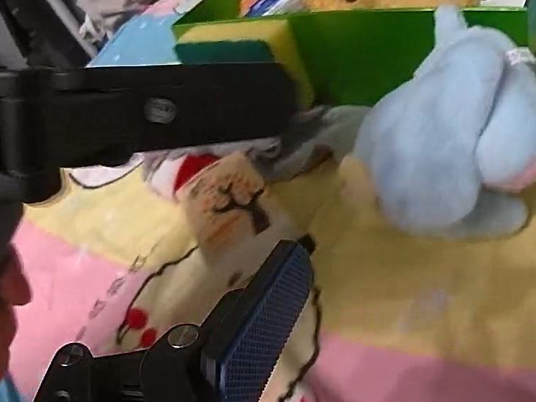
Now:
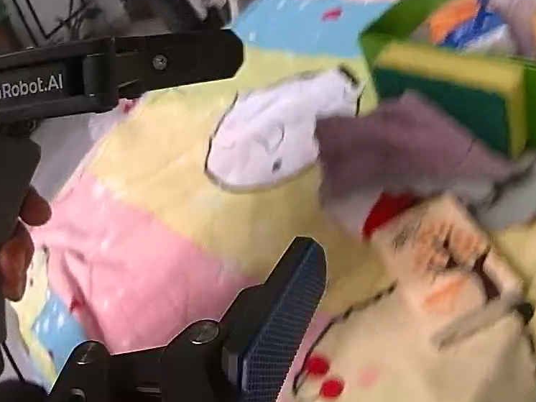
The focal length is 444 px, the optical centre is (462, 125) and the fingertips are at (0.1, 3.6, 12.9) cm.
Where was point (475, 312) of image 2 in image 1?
[247, 245]
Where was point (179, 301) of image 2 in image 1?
[48, 291]
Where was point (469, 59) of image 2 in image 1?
[254, 20]
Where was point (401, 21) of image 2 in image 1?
[213, 7]
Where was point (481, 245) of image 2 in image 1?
[257, 186]
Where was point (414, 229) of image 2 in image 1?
[204, 183]
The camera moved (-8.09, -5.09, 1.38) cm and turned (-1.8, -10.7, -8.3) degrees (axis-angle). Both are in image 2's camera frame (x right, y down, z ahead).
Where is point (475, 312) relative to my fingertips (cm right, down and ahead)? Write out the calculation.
In image 1: (247, 245)
Lens distortion: too large to triangulate
Estimated depth ≈ 20.1 cm
Right of the camera ≈ 0.7 cm
Down from the camera ≈ 9.0 cm
From the fingertips = (right, down, depth) − fingertips = (0.7, 9.0, 20.1) − (0.1, 3.6, 12.9) = (0.6, 5.4, 7.2) cm
Is that point where the fingertips would close? no
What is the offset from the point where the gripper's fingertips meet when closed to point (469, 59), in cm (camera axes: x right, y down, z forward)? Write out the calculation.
In image 1: (254, 20)
Lens distortion: too large to triangulate
Estimated depth ≈ 26.1 cm
Right of the camera = (x − centre x) × depth ÷ focal length = (469 − 462) × 26.1 ÷ 444 = 0.4 cm
Down from the camera = (y − centre y) × depth ÷ focal length = (59 − 125) × 26.1 ÷ 444 = -3.9 cm
From the fingertips = (right, down, depth) − fingertips = (0.4, -3.9, 26.1) − (0.1, 3.6, 12.9) = (0.3, -7.5, 13.2) cm
Is that point where the fingertips would close? no
